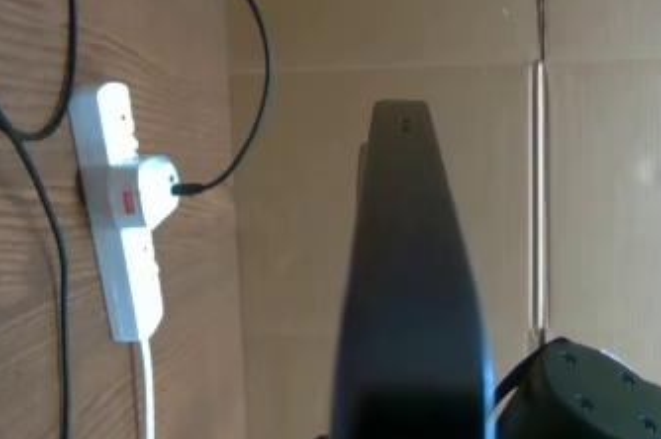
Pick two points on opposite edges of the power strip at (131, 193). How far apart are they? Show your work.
Real size: about 20.0 cm
Opposite edges: (112, 84), (156, 325)
Size in the image = sqrt((156 - 112)^2 + (325 - 84)^2) = 245 px
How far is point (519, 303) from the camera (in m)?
0.928
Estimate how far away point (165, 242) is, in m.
0.648
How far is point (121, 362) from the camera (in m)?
0.533
